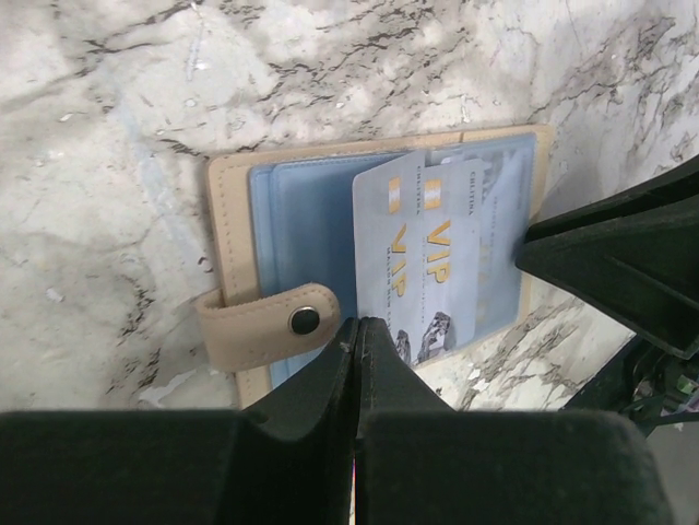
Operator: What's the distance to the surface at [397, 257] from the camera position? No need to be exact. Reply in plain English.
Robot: The camera's distance to the surface at [397, 257] comes out to 18 cm.
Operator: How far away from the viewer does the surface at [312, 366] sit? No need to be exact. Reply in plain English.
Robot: The surface at [312, 366] is at a depth of 10 cm.
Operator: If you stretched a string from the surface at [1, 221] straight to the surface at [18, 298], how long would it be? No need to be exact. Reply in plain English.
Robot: From the surface at [1, 221] to the surface at [18, 298] it is 2 cm.
